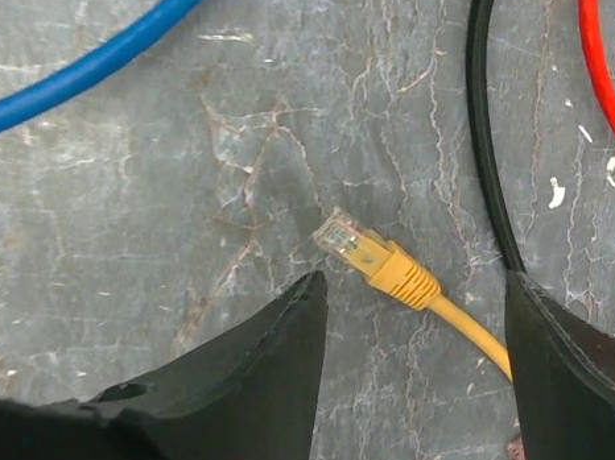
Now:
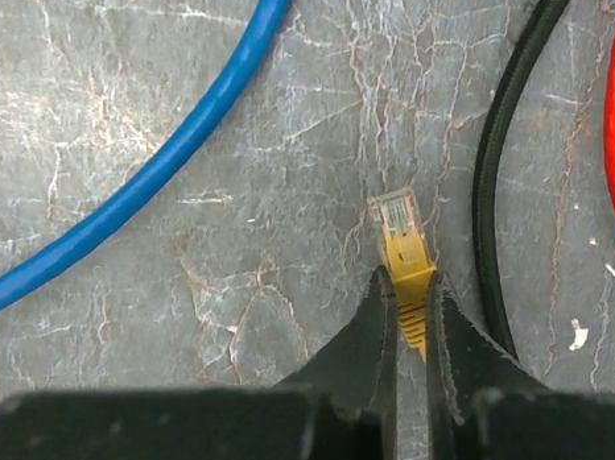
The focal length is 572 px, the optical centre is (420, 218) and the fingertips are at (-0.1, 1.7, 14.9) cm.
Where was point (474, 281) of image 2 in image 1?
[467, 134]
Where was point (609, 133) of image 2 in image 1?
out of view
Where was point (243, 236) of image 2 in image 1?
[260, 76]
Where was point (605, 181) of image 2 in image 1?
[579, 44]
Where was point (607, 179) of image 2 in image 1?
[582, 42]
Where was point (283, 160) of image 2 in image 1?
[298, 2]
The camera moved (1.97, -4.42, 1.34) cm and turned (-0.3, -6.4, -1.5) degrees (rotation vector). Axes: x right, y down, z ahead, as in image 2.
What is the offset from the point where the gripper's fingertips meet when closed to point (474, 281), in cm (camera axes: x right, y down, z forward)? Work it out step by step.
Same point in image 1: (467, 134)
Lens distortion: small
With the camera's turn undone = (467, 134) rotated by (0.3, 6.4, 1.5) degrees = (535, 132)
Parallax in y = 132 - 281 = -149 px
Pixels from centre = 132 - 218 = -86 px
Depth = (focal length × move down - pixels from centre × move ahead) / parallax = (572 × (-4.42) - (-86) × 1.34) / (-149) = (-2528.24 - (-115.24)) / (-149) = -2413 / (-149) = 16.2 cm
Right of the camera = (x - centre x) × depth / focal length = (474 - 420) × 16.2 / 572 = 1.5 cm
Down from the camera = (y - centre y) × depth / focal length = (281 - 218) × 16.2 / 572 = 1.8 cm
Offset = (right, down, depth) - fingertips = (1.5, 1.8, 16.2) - (-0.1, 1.7, 14.9) = (1.6, 0.1, 1.3) cm
Would closing now pinch that exact spot? maybe
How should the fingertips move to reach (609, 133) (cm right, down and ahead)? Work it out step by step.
Same point in image 1: out of view, so can't triangulate
Depth by eye ≈ 14.9 cm
Right of the camera = (x - centre x) × depth / focal length = (609 - 420) × 14.9 / 572 = 4.9 cm
Down from the camera = (y - centre y) × depth / focal length = (133 - 218) × 14.9 / 572 = -2.2 cm
Offset = (right, down, depth) - fingertips = (4.9, -2.2, 14.9) - (-0.1, 1.7, 14.9) = (5.0, -3.9, 0.0) cm
Would closing now pinch that exact spot? no
